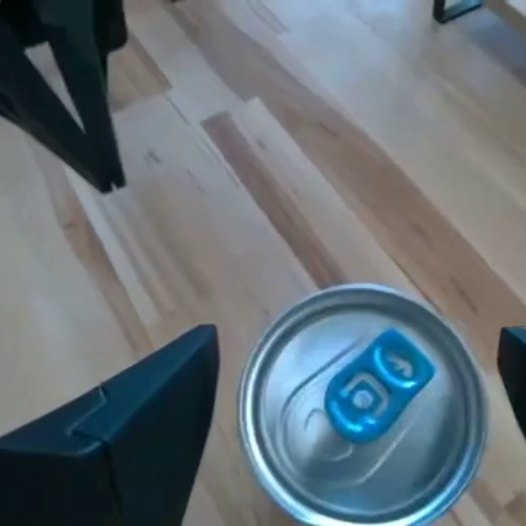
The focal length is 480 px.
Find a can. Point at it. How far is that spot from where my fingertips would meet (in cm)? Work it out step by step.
Where the fingertips would meet: pixel (371, 346), depth ≈ 10.9 cm
Can: pixel (364, 418), depth ≈ 9.7 cm
Forward = object depth − fingertip depth = 9.7 − 10.9 = -1.2 cm
Right of the fingertips ≈ -0.3 cm
Down from the fingertips ≈ 1.3 cm
Straight-line distance = √(forward² + right² + down²) = √((-1.2)² + (-0.3)² + 1.3²) = 1.8 cm
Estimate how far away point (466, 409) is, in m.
0.100
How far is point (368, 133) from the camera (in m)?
0.315
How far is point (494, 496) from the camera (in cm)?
21.3
